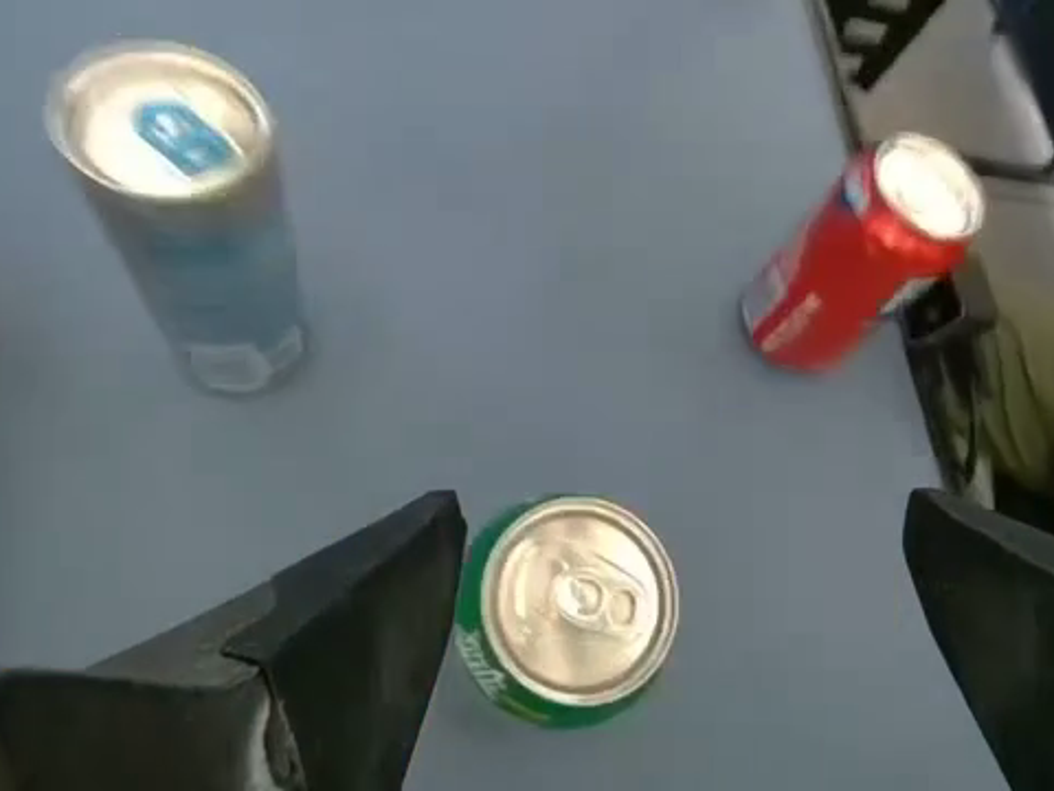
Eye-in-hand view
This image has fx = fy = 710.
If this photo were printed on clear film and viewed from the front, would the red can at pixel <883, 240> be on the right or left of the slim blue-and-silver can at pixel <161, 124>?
Right
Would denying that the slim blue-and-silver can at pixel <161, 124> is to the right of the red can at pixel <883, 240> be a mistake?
No
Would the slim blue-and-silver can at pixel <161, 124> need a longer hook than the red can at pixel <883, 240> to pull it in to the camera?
No
